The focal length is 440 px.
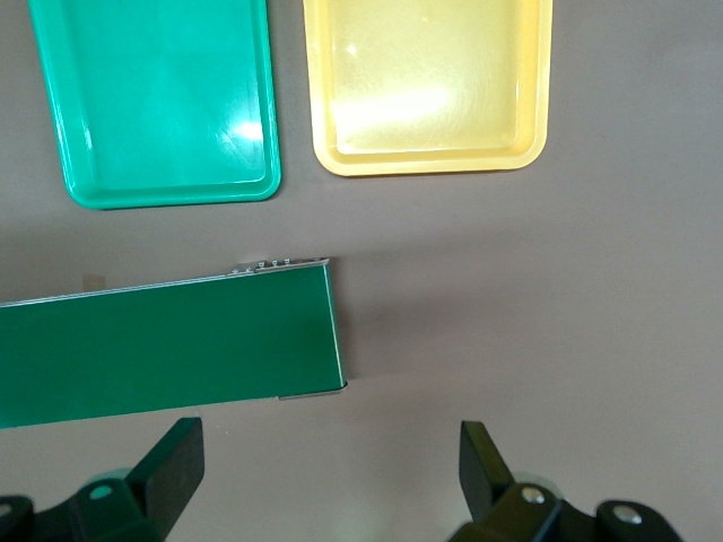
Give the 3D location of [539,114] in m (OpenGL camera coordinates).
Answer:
(0.202, 0.183, -0.501)

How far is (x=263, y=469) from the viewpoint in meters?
0.618

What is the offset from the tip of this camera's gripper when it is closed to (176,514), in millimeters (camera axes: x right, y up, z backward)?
(-46, -13, 34)

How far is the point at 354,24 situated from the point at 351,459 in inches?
21.98

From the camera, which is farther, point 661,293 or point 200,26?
point 661,293

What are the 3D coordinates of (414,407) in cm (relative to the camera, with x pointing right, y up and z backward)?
(6.8, -18.4, -59.8)

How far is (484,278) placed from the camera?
1.833ft

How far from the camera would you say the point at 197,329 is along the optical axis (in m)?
0.495

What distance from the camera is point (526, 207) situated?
53.9 cm

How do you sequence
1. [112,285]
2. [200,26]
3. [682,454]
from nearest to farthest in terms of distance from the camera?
[200,26], [112,285], [682,454]

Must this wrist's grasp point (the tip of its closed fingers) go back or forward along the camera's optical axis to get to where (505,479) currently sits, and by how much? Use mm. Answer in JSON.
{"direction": "back", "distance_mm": 49}

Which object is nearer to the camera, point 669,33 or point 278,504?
point 669,33

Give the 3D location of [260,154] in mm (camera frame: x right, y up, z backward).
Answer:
(-124, 142, -522)

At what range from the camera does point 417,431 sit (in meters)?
0.606

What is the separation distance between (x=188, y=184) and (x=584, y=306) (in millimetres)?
525

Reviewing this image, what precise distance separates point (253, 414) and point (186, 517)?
0.200 m

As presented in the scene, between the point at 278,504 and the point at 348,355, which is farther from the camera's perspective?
the point at 278,504

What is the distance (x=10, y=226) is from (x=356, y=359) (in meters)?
0.467

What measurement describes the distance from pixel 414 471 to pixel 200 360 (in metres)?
0.338

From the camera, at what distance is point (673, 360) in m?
0.585

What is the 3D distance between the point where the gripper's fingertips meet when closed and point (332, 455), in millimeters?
493

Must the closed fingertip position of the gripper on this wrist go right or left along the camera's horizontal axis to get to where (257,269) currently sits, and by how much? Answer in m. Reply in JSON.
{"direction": "left", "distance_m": 0.108}

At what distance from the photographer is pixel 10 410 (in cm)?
51.5

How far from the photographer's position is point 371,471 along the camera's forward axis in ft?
2.035

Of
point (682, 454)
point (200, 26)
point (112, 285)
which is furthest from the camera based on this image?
point (682, 454)

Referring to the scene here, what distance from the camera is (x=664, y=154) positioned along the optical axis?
0.526m

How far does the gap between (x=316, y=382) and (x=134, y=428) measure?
0.291 meters
